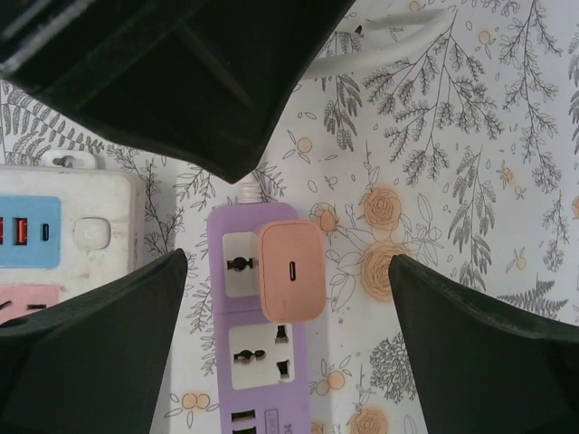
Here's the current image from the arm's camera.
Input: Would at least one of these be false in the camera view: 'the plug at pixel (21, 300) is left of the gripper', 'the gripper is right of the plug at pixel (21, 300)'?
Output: No
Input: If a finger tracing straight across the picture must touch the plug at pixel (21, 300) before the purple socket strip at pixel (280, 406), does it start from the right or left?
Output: Left
